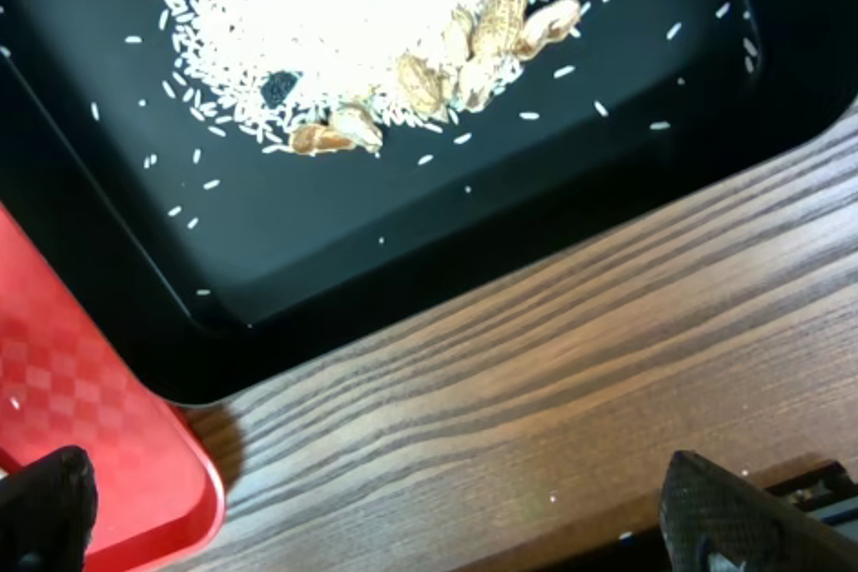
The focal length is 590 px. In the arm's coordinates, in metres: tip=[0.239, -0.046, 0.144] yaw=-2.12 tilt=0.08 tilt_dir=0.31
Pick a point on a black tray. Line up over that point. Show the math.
Black tray: at (343, 237)
Going straight down, the gripper lands at: (403, 209)
Offset right in the picture ≈ -0.025 m
Offset up in the picture ≈ -0.013 m
Picture right, in the arm's axes = (cos(yaw), sin(yaw)) = (cos(-2.12), sin(-2.12)) = (-0.522, -0.853)
Picture up, in the arm's axes = (-sin(yaw), cos(yaw)) = (0.853, -0.522)
Move = offset right × picture right + offset up × picture up = -0.025 × (-0.522, -0.853) + (-0.013) × (0.853, -0.522) = (0.002, 0.028) m
Goal = tip + move = (0.239, -0.046) + (0.002, 0.028) = (0.241, -0.018) m
Distance to move = √(0.002² + 0.028²) = 0.028 m
Already lined up (within 0.02 m)? 0.028 ≥ 0.02, so no
